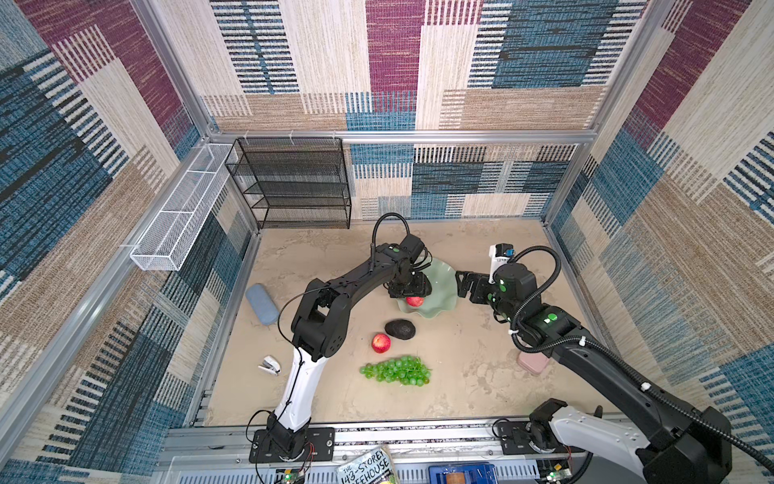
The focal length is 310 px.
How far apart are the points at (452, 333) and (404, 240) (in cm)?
34.2
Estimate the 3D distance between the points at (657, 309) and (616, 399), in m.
0.449
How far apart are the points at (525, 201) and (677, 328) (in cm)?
64.5
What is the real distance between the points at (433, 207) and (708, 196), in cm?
77.8
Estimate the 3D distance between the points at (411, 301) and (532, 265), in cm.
47.7
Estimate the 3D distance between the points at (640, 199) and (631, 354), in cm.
42.8
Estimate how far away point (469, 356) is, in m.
0.894
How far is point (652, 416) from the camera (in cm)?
42.3
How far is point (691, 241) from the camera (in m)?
0.674
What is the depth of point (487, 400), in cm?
81.8
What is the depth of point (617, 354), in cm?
91.2
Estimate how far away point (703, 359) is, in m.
0.657
